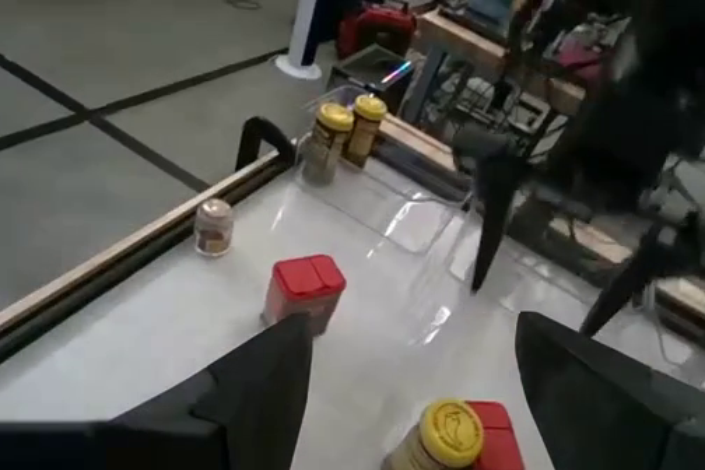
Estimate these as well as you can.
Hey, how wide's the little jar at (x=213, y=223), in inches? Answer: 1.6 in
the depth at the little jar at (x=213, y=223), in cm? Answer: 49.2 cm
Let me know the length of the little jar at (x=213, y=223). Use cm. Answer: 6.6 cm
